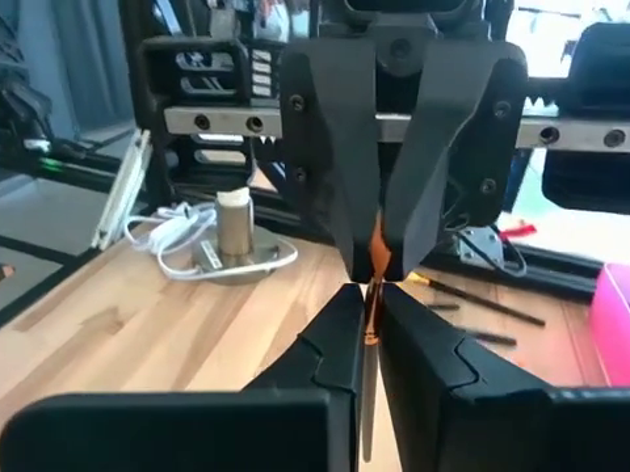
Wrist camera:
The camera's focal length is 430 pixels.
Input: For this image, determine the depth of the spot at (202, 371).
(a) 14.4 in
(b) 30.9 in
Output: a
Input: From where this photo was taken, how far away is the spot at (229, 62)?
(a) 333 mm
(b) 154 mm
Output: b
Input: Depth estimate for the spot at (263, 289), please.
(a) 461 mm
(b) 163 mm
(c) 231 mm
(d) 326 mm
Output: a
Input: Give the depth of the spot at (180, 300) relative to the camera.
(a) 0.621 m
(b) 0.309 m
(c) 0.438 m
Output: c
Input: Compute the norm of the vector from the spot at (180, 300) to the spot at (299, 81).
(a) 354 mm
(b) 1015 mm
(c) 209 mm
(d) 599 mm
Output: a
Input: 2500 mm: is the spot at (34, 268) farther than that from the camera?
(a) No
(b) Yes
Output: a
